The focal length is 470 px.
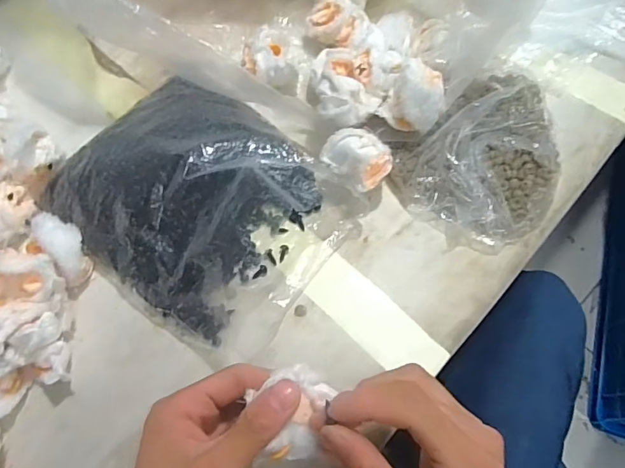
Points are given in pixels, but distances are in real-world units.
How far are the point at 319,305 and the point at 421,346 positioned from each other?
8.5cm

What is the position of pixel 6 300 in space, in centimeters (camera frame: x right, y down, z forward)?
(-22.9, 5.0, 35.1)

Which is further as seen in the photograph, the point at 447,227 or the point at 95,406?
the point at 447,227

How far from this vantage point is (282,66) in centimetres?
44.3

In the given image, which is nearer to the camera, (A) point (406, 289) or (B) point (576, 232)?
(A) point (406, 289)

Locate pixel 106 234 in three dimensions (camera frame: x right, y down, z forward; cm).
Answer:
(-16.7, 0.0, 38.0)

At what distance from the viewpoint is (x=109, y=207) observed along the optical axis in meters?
0.383

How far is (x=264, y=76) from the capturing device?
0.450m

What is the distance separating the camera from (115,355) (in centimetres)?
37.3

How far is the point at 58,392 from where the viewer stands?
0.360 meters

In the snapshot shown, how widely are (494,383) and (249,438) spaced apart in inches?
10.37

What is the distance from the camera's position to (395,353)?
36.4cm

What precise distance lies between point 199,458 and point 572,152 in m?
0.390

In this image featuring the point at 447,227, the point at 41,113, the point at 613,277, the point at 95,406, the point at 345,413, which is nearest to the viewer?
the point at 345,413

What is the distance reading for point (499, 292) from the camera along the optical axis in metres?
0.384

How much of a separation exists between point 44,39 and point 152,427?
0.463 m

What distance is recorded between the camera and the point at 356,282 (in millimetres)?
384

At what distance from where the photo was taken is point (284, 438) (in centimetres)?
26.1

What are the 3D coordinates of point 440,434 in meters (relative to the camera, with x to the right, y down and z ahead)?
(0.062, 0.097, 0.227)

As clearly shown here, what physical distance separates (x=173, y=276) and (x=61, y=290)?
0.276ft

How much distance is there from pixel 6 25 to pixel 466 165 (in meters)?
0.519

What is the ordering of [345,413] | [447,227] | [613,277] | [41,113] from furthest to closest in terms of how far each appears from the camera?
1. [613,277]
2. [41,113]
3. [447,227]
4. [345,413]

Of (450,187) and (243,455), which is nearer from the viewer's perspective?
(243,455)
